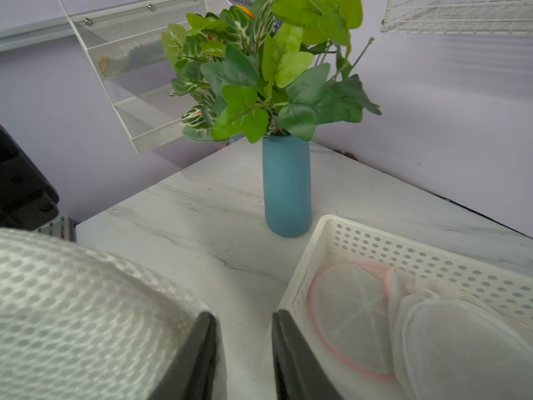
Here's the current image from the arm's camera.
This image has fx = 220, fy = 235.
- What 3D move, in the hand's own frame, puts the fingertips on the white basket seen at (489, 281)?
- right by 332 mm / down by 144 mm / forward by 162 mm
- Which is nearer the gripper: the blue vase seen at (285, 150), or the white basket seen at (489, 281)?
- the blue vase
